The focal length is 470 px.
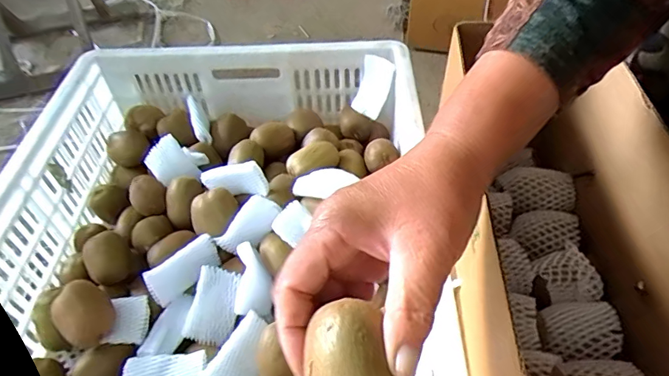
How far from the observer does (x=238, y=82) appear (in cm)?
64.7

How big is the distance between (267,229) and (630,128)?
1.177ft

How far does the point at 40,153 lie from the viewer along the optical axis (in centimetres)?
53.1

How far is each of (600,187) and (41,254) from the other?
1.923ft

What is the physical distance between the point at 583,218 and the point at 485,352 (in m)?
0.239

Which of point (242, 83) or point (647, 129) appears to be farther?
point (242, 83)

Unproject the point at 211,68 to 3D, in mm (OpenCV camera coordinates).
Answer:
(-169, -164, 639)

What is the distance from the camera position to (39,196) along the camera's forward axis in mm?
524

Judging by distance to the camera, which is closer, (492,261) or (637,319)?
(492,261)

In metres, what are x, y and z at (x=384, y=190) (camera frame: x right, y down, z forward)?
(0.026, 0.001, 0.240)

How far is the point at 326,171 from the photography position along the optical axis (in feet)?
1.738

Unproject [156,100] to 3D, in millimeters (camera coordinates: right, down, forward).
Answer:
(-264, -130, 692)

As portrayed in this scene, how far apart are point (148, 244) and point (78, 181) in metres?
0.147

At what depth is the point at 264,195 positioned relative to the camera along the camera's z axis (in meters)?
0.529

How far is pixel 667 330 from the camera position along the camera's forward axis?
13.21 inches

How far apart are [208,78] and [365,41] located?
222mm

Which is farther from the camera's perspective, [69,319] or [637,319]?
[69,319]

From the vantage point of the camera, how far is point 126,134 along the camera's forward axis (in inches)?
24.26

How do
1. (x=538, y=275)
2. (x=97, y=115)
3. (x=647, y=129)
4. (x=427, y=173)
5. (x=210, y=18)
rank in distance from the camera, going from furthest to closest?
1. (x=210, y=18)
2. (x=97, y=115)
3. (x=538, y=275)
4. (x=647, y=129)
5. (x=427, y=173)

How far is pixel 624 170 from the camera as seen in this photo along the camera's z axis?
0.390 meters

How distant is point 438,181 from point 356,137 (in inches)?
16.45

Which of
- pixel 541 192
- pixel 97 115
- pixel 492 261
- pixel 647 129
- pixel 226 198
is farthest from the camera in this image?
pixel 97 115

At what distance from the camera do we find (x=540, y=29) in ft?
0.872
